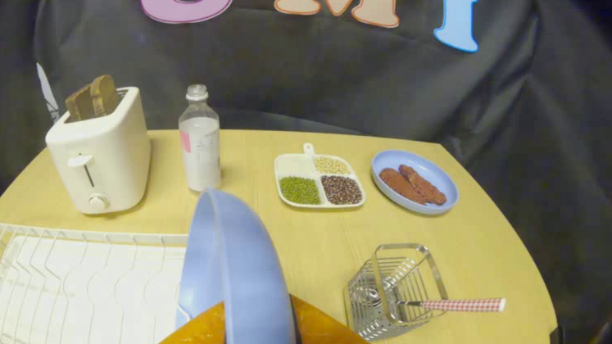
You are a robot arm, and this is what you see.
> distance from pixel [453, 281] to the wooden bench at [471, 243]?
12.4 centimetres
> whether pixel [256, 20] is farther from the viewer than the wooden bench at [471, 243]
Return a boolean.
true
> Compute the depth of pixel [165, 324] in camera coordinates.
21.6 centimetres
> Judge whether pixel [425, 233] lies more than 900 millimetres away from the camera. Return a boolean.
false
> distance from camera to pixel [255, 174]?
50.1 centimetres
